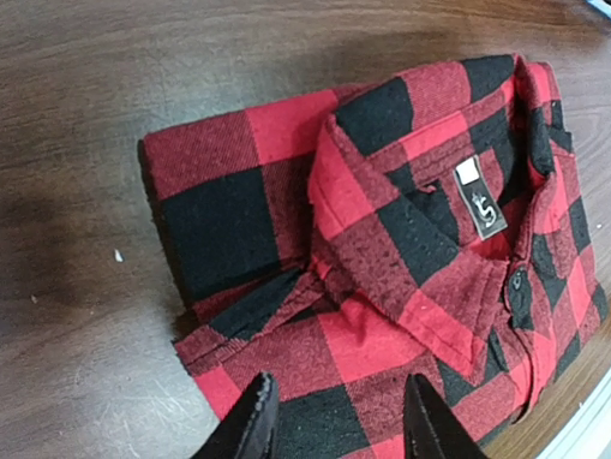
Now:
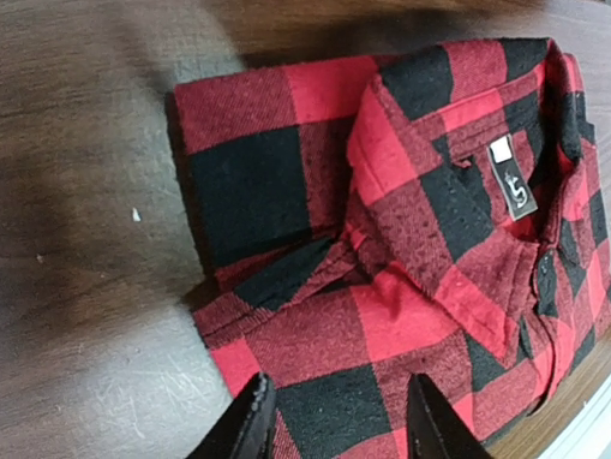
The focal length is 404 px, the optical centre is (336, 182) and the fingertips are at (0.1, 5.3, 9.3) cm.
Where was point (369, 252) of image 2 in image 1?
[335, 282]
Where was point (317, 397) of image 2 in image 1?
[295, 416]
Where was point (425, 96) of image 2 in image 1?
[384, 128]
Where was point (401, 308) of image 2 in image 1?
[367, 333]
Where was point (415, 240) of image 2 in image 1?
[377, 270]
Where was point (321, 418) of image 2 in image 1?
[300, 435]
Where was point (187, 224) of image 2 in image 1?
[166, 261]
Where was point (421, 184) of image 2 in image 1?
[379, 217]
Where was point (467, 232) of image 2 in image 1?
[430, 258]
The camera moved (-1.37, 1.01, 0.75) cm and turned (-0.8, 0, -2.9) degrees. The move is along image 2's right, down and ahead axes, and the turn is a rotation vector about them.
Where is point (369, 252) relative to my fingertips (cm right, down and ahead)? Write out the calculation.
Match in image 1: (335, 282)
Lens distortion: small
Without the rotation = (335, 282) rotated by (0.8, 0, 2.9) degrees = (330, 276)
Parallax in x = 330 − 369 = -39 px
Pixels from centre = 330 − 336 = -6 px
Depth = (focal length × move right − pixels from centre × move ahead) ÷ parallax = (404 × (-1.37) − (-6) × 0.75) ÷ (-39) = (-553.48 − (-4.5)) ÷ (-39) = -548.98 ÷ (-39) = 14.1 cm
Right of the camera = (x − centre x) × depth ÷ focal length = (369 − 336) × 14.1 ÷ 404 = 1.2 cm
Down from the camera = (y − centre y) × depth ÷ focal length = (252 − 182) × 14.1 ÷ 404 = 2.4 cm
Offset = (right, down, depth) − fingertips = (1.2, 2.4, 14.1) − (0.1, 5.3, 9.3) = (1.1, -2.9, 4.8) cm
Between the fingers? no
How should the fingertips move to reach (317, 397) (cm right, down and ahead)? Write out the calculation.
Match in image 1: (295, 416)
Lens distortion: too large to triangulate
Estimated depth ≈ 13.5 cm
Right of the camera ≈ -0.7 cm
Down from the camera ≈ 7.9 cm
Offset = (right, down, depth) − fingertips = (-0.7, 7.9, 13.5) − (0.1, 5.3, 9.3) = (-0.8, 2.6, 4.2) cm
Between the fingers? no
